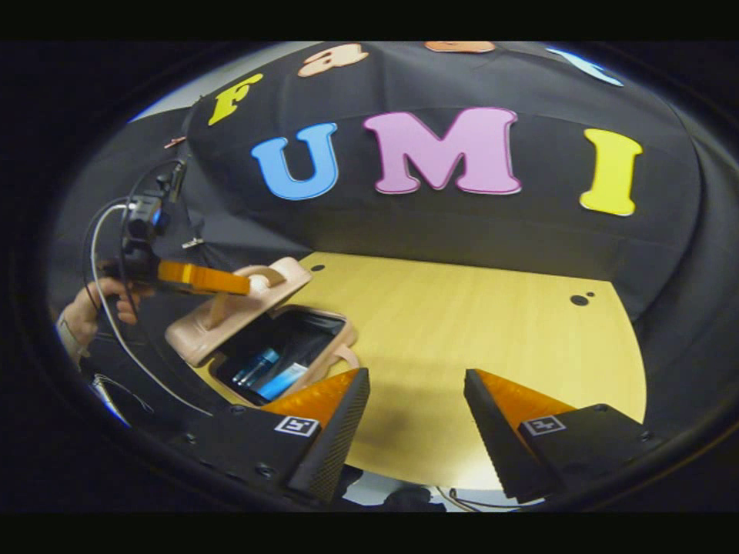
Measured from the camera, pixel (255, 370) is 428 mm away.
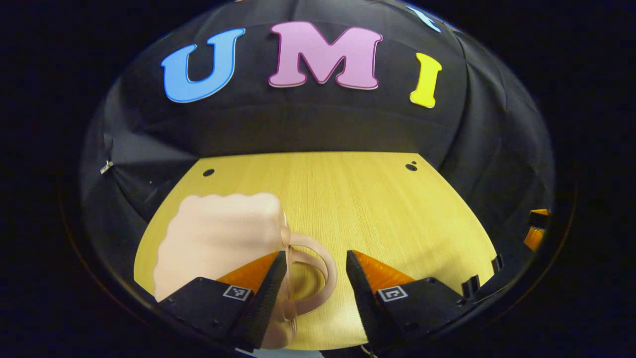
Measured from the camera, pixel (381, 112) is 499 mm away.
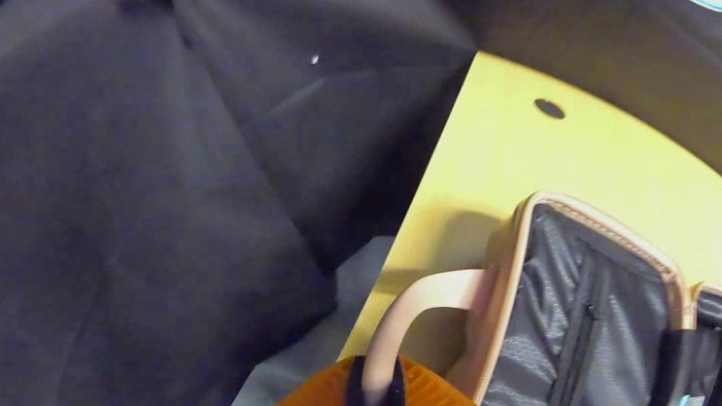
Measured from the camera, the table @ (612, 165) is 364 mm away.
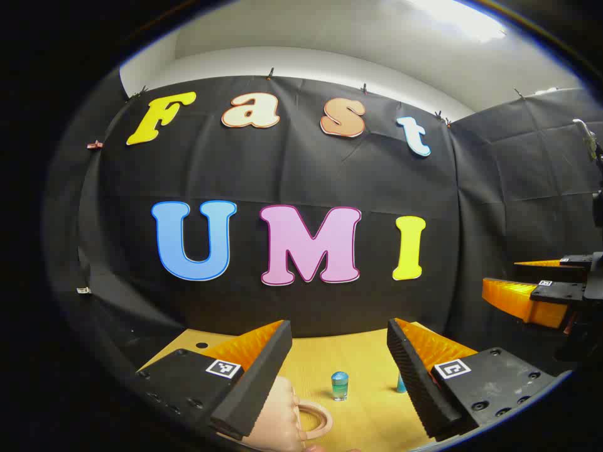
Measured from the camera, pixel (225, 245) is 704 mm away.
